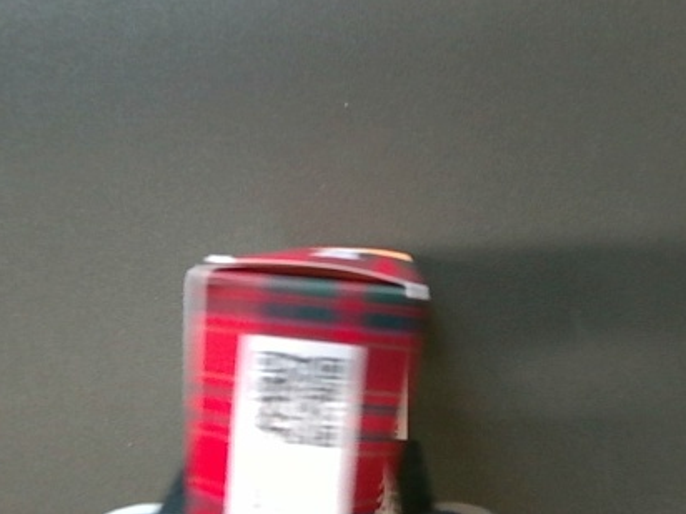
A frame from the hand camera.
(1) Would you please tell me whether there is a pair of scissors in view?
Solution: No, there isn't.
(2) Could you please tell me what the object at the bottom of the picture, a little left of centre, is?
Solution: A red tartan box
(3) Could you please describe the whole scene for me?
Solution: A red tartan box with a white label bearing a square black-and-white code sits on a plain dark grey surface. The picture is somewhat blurry, and the box casts a shadow to its right. Parts of what look like the gripper are just visible at the bottom edge.
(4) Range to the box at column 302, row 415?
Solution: 11.2 cm
